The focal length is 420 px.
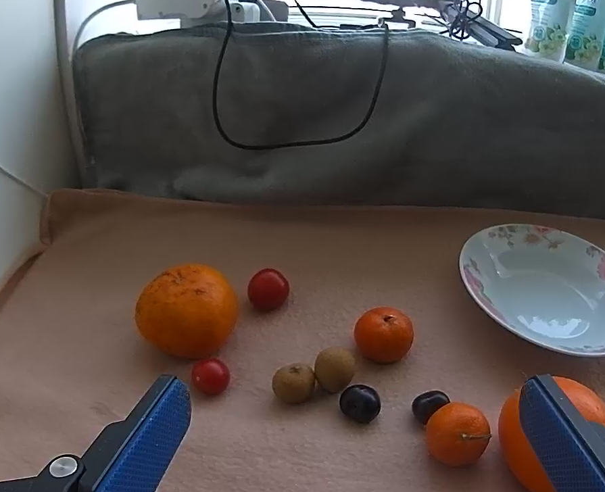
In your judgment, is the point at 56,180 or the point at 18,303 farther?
the point at 56,180

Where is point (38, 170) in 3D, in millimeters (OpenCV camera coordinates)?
(-293, -84, 386)

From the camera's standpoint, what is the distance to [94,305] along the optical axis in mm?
325

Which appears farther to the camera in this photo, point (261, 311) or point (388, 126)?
point (388, 126)

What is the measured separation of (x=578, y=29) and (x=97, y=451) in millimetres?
699

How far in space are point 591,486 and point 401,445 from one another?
177 millimetres

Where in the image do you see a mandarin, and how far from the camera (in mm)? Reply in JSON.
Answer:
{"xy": [384, 334], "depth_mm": 266}

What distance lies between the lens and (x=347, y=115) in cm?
38.4

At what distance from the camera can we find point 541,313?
30.4cm

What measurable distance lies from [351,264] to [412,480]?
0.679 feet

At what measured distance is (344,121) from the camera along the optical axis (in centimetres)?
38.7

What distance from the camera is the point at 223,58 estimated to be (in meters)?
0.360

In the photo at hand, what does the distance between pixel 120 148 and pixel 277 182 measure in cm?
18.9

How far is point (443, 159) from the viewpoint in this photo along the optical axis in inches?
15.24

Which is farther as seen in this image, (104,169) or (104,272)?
(104,169)

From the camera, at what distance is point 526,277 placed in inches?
13.37

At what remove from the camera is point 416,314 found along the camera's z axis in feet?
1.038

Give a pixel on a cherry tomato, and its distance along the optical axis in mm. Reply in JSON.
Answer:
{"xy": [269, 288], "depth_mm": 319}

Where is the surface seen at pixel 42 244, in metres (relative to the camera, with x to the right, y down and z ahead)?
(-0.288, -0.004, 0.392)
